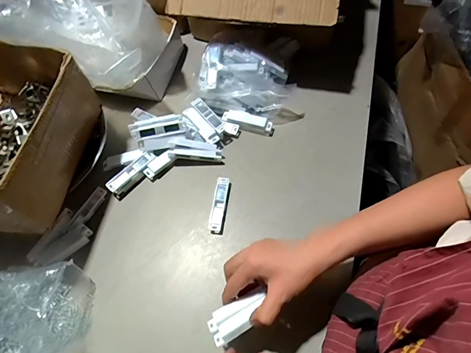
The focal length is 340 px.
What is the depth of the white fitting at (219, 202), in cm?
57.8
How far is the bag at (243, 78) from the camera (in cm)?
64.7
